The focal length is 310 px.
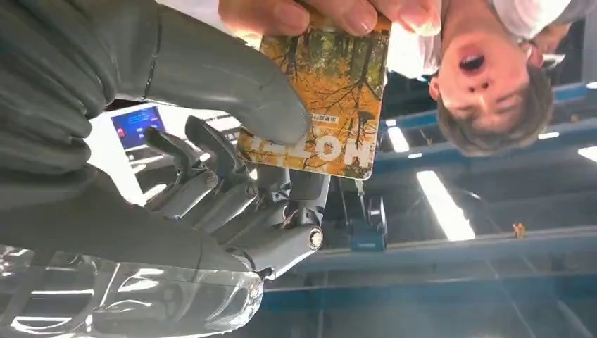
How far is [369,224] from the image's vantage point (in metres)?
2.275

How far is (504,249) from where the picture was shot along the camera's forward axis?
2.165 meters

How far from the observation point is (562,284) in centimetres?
179.7

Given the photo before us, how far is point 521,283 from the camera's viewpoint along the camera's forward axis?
1.855m
